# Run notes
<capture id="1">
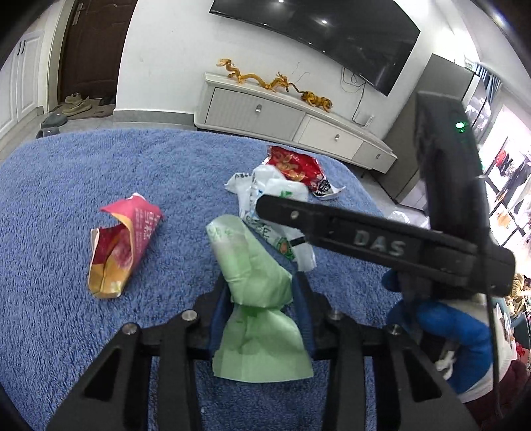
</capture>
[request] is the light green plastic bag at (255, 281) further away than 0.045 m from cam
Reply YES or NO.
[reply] YES.
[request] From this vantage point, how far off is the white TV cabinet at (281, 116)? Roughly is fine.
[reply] 1.11 m.
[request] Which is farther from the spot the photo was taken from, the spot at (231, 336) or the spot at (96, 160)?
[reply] The spot at (96, 160).
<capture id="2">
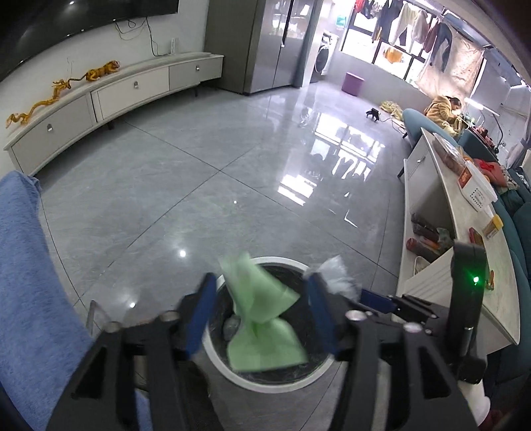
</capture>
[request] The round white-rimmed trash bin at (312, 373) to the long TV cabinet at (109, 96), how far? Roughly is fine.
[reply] 1.55 m.
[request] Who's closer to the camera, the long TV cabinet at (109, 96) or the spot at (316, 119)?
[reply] The long TV cabinet at (109, 96).
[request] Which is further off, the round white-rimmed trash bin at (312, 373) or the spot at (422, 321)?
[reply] The round white-rimmed trash bin at (312, 373).
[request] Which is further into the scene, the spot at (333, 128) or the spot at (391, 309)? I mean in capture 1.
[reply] The spot at (333, 128).
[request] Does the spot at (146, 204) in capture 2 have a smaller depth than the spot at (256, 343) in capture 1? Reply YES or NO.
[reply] NO.
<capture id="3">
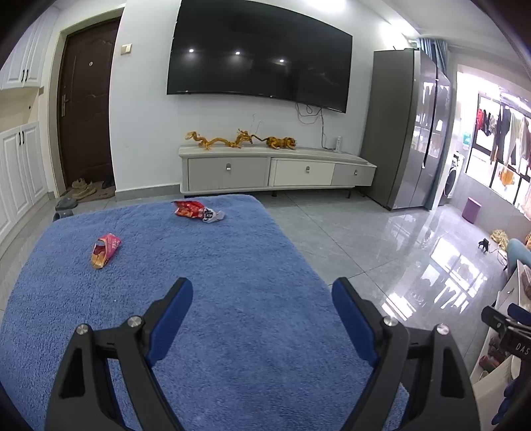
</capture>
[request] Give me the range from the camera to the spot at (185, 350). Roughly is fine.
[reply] 0.18 m.
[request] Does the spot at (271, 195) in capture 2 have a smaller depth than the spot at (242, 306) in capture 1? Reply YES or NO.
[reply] NO.
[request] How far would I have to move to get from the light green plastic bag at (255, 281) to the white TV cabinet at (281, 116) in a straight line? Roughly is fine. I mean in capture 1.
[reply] 1.23 m.
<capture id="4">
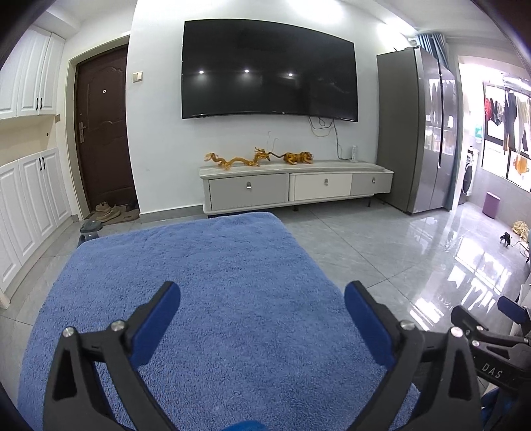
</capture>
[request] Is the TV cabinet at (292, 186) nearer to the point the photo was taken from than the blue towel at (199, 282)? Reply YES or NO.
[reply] NO.
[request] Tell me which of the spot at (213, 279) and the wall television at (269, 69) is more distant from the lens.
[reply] The wall television at (269, 69).
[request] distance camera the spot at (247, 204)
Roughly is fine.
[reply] 1.48 m.
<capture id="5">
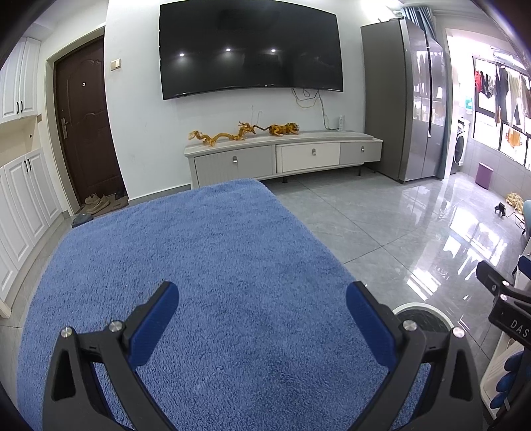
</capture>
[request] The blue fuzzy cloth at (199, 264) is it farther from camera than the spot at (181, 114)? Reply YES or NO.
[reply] NO.
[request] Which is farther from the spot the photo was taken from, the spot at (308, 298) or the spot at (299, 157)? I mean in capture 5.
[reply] The spot at (299, 157).
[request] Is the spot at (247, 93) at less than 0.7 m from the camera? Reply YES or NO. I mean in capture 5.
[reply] NO.
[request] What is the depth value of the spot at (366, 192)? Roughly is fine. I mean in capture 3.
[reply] 2.01 m.
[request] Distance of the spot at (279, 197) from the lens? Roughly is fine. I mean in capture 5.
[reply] 1.48 m.
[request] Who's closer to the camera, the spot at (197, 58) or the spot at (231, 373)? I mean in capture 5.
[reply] The spot at (231, 373).
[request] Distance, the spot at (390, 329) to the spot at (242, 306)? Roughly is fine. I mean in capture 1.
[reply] 0.07 m.
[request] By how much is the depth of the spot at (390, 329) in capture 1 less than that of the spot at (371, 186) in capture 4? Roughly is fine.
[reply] 1.67 m.
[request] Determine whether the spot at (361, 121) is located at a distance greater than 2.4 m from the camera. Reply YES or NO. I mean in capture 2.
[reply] NO.
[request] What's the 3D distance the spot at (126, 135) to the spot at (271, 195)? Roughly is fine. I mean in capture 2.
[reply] 1.02 m.
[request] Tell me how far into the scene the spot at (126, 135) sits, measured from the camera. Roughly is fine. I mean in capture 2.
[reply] 1.00 m.
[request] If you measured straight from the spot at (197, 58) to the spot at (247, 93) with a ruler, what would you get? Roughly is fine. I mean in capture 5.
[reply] 0.49 m.
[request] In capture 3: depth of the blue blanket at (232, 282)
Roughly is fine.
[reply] 0.28 m.
